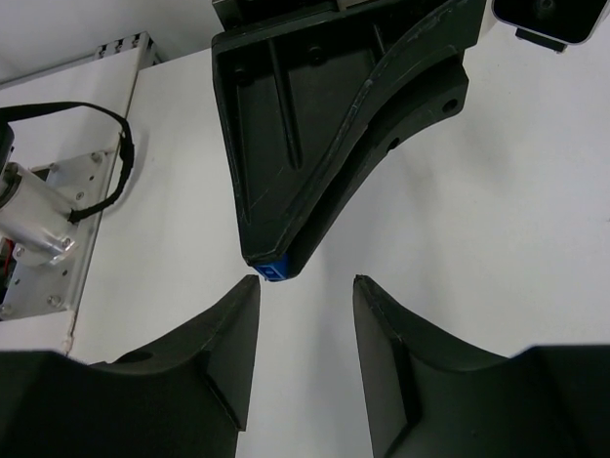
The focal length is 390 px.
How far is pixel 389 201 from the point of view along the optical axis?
1.083ft

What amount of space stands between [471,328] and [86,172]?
439mm

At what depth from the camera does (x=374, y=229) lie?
321 millimetres

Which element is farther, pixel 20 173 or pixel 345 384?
pixel 20 173

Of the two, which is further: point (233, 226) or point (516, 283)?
point (233, 226)

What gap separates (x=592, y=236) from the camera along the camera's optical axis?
26.8cm

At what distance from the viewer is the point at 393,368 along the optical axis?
0.077 meters

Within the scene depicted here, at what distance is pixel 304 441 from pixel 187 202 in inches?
9.91

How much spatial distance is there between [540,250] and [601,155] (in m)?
0.098

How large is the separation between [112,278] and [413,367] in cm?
37.4

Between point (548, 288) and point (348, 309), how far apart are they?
0.140 meters

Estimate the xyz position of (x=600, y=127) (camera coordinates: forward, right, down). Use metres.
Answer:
(0.307, 0.242, -0.083)

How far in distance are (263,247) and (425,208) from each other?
22.4 cm

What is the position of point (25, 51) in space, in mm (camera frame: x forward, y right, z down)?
(631, -455, -289)

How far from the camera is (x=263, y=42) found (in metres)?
0.138

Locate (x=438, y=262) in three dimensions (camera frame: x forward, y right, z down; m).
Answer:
(0.292, 0.103, 0.025)

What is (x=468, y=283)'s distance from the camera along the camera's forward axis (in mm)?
277

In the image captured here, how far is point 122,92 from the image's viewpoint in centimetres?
52.0

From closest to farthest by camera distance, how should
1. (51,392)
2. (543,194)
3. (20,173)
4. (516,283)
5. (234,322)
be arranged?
(51,392) → (234,322) → (516,283) → (543,194) → (20,173)

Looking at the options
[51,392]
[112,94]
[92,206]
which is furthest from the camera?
[112,94]

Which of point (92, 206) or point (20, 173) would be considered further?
point (92, 206)

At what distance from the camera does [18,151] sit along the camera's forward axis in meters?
0.520

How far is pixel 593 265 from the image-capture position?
0.850 ft
